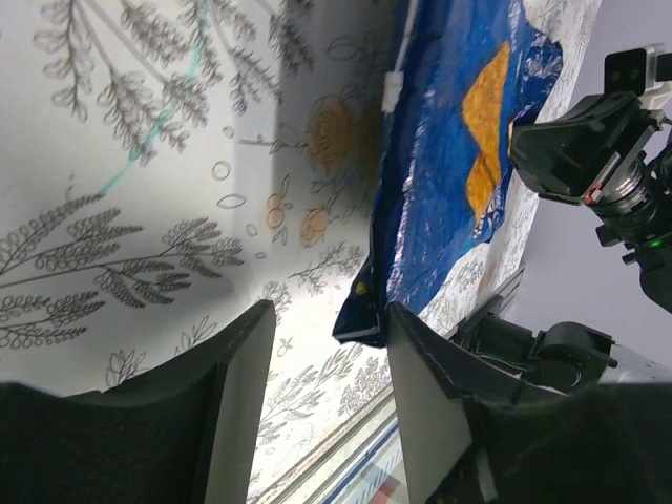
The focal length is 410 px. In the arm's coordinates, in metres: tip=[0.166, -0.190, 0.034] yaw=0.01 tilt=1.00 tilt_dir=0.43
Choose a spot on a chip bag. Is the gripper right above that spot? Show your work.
Chip bag: pixel (473, 70)
Going straight down, the gripper lands at: (273, 284)
Gap right in the image ≈ 0.093 m
Gap up in the image ≈ 0.073 m
Image right, in the arm's axes = (cos(yaw), sin(yaw)) = (cos(0.01), sin(0.01)) = (1.000, 0.010)
Image up, in the arm's axes = (-sin(yaw), cos(yaw)) = (-0.010, 1.000)
Move = gap right × image right + gap up × image up = 0.093 × (1.000, 0.010) + 0.073 × (-0.010, 1.000) = (0.092, 0.074) m
Target = tip + move = (0.166, -0.190) + (0.092, 0.074) = (0.258, -0.116) m
Length of the move = √(0.092² + 0.074²) = 0.118 m
Lined up (within 0.02 m)? 0.118 ≥ 0.02, so no
